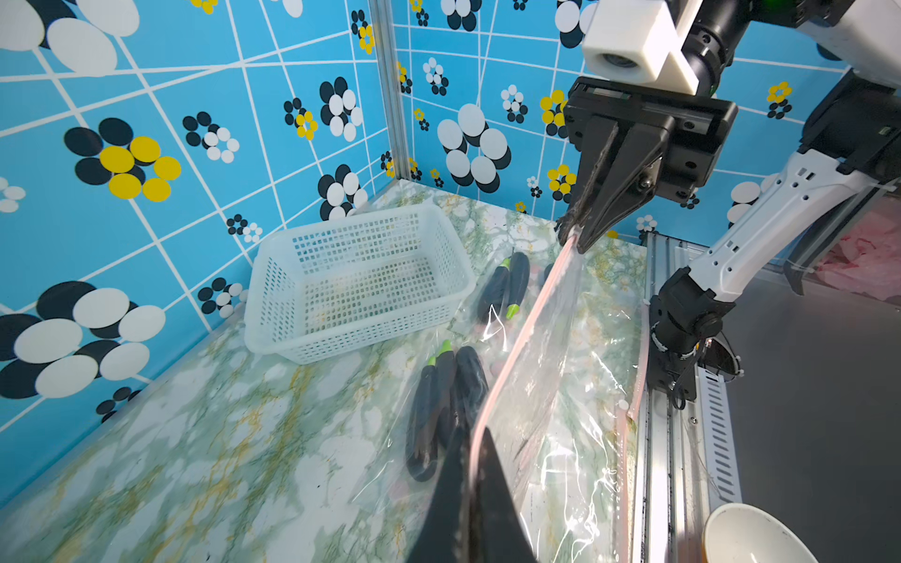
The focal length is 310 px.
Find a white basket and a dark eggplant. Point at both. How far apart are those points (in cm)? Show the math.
White basket: at (358, 280), depth ≈ 67.2 cm
Dark eggplant: at (517, 286), depth ≈ 63.4 cm
Gap in the image plane ≈ 33.4 cm
Depth gap = 67.2 - 63.4 = 3.8 cm
Straight-line distance = √(gap in the image plane² + depth gap²) = √(33.4² + 3.8²) = 33.6 cm
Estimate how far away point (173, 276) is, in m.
0.52
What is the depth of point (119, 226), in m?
0.44
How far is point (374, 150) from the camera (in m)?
0.91
